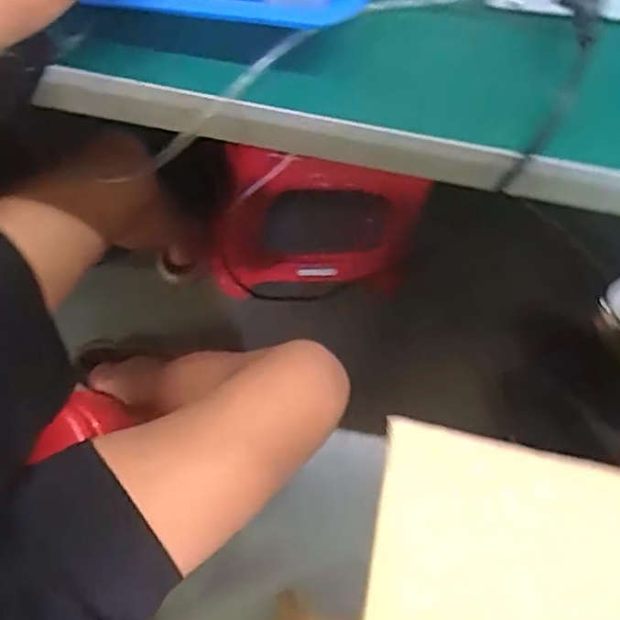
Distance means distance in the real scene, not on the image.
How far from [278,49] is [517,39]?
0.201 m

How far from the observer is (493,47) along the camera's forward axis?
0.492 m

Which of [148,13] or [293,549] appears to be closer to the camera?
[148,13]

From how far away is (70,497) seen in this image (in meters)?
0.563

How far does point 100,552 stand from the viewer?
53.5 centimetres

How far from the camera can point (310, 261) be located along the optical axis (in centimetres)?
100.3

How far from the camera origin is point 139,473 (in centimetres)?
57.2

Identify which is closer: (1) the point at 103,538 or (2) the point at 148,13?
(2) the point at 148,13

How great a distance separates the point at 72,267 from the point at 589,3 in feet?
1.775

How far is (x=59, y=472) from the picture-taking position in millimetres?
580

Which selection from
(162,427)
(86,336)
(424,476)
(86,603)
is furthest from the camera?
(86,336)

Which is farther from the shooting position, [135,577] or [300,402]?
[300,402]

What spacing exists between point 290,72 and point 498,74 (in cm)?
18.5

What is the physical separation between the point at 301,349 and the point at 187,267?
55.1 centimetres

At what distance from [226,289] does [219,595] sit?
0.495 meters

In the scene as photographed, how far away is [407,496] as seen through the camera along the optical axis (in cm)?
25.2

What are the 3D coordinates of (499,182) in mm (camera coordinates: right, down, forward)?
(141, -97, 464)

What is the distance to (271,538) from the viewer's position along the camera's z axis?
3.484 ft

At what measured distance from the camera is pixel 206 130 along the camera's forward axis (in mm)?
465

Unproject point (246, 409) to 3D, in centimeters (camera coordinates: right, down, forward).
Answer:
(-5.9, 8.9, 58.8)

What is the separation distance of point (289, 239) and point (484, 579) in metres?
0.914

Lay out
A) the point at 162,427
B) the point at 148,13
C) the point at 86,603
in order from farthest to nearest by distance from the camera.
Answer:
the point at 162,427 > the point at 86,603 > the point at 148,13

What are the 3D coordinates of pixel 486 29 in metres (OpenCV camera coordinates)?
(0.140, -0.223, 0.479)
